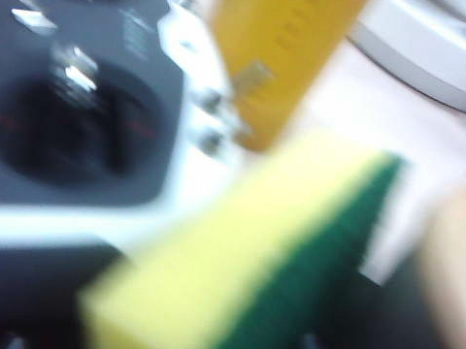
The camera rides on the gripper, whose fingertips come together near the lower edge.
(1) fingers to the cleaning sponge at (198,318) how far
I need it in centimeters.
Solution: The cleaning sponge lies roughly 2.1 centimeters from the fingertips.
